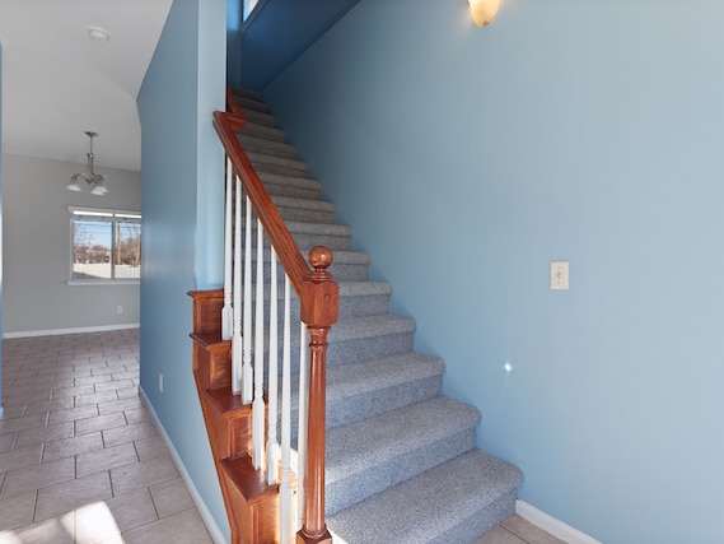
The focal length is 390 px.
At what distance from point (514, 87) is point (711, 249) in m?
1.06

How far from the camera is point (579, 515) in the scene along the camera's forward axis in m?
1.62

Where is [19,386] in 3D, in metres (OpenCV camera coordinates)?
(-3.08, 1.03, 3.34)

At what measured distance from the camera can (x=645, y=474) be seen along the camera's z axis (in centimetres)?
147

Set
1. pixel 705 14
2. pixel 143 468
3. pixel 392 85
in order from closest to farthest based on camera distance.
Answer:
pixel 705 14 → pixel 143 468 → pixel 392 85

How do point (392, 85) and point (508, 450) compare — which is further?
point (392, 85)

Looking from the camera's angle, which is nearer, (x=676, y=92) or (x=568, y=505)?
(x=676, y=92)

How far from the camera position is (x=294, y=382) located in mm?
1770

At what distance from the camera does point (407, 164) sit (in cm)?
242

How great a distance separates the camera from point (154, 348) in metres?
2.60

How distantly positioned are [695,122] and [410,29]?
1685 mm

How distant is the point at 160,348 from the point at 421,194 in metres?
1.90

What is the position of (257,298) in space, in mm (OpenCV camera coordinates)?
(-366, 93, 1332)

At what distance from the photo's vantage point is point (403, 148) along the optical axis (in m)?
2.46

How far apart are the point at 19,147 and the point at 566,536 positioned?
6.90m

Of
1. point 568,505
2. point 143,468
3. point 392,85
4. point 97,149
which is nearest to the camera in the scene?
point 568,505

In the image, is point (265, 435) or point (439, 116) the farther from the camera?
point (439, 116)

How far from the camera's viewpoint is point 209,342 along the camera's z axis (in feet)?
5.34

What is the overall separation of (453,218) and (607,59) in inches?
35.9

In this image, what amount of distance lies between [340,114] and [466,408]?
2341 millimetres

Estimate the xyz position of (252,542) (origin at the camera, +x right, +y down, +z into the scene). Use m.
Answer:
(-0.37, 0.90, 1.27)

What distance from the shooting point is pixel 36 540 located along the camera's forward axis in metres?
1.55

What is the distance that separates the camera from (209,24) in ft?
5.79
